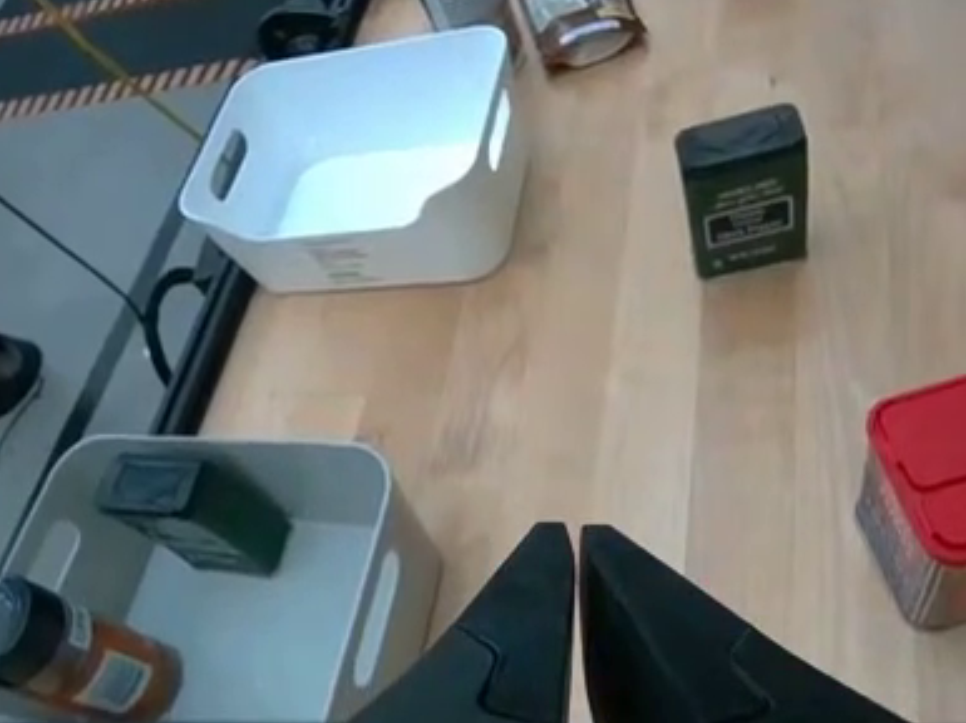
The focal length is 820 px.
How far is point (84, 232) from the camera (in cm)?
216.8
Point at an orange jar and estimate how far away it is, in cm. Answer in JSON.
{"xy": [63, 656], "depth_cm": 34.7}
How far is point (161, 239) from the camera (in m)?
2.037
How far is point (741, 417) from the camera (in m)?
0.397
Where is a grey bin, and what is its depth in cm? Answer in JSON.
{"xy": [402, 563], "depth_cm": 35.7}
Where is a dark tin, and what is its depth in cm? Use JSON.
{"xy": [199, 505], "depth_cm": 37.1}
